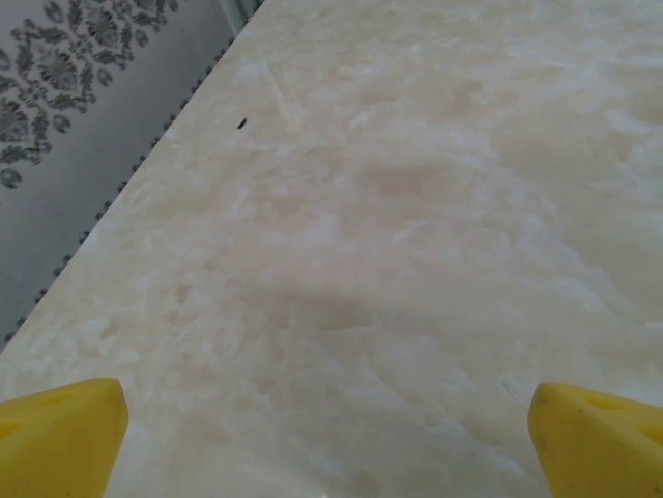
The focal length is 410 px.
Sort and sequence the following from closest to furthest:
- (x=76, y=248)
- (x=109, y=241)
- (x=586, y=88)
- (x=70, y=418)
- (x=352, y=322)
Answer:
(x=70, y=418), (x=352, y=322), (x=586, y=88), (x=109, y=241), (x=76, y=248)

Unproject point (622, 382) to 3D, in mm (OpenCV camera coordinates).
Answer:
(115, 50, 157)

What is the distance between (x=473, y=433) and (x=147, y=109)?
0.391 metres

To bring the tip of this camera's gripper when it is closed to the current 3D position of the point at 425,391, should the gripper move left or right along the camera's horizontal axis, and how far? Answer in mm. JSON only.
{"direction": "right", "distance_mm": 42}

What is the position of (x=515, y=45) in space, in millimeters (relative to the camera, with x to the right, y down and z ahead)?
(137, -149, 291)

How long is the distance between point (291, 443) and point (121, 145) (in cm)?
31.4

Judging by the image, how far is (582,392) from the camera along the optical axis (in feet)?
0.274

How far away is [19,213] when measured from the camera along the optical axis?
0.965 ft

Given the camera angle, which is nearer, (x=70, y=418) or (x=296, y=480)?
(x=70, y=418)

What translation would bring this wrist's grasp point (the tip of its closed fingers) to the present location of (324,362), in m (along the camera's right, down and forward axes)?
(-0.001, 0.018, 0.102)

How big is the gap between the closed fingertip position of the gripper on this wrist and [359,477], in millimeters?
91

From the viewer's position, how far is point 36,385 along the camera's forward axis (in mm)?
236

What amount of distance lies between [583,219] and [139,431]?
244mm

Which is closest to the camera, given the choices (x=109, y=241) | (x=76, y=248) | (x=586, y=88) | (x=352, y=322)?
(x=352, y=322)

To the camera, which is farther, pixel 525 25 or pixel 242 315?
pixel 525 25

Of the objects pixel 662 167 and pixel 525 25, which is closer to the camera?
pixel 662 167

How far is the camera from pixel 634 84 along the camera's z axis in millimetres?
239

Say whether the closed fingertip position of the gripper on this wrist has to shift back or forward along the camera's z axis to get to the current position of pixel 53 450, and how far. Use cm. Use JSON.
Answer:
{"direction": "back", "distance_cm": 2.2}

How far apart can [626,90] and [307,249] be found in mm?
210

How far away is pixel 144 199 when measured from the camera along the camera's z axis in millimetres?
307

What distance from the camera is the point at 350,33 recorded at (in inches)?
14.31

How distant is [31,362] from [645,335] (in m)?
0.322

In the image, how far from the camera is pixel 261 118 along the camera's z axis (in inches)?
12.77

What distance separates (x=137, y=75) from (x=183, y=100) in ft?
0.202

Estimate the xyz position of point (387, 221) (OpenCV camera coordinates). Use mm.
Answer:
(36, -18, 232)

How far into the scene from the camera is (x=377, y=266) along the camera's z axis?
21.7cm

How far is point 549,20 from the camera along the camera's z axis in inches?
11.68
